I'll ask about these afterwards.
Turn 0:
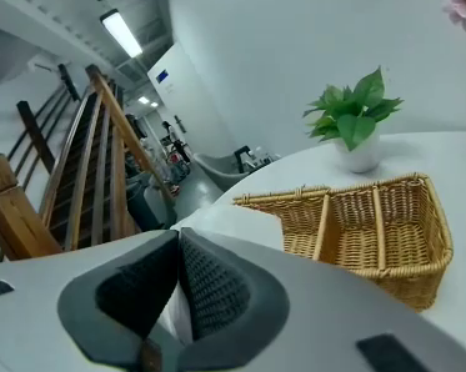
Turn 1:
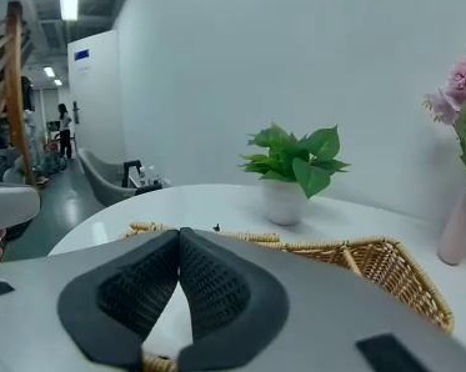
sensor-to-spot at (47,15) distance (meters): 1.14
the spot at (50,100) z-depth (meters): 2.17
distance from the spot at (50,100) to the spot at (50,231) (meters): 2.75
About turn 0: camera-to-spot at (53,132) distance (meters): 2.39
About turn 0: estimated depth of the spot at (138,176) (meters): 2.03
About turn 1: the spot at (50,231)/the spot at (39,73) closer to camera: spot at (50,231)
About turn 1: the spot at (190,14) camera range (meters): 0.67
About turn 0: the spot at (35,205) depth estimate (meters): 1.72
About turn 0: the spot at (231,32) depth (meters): 0.88
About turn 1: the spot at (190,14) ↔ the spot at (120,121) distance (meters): 1.88
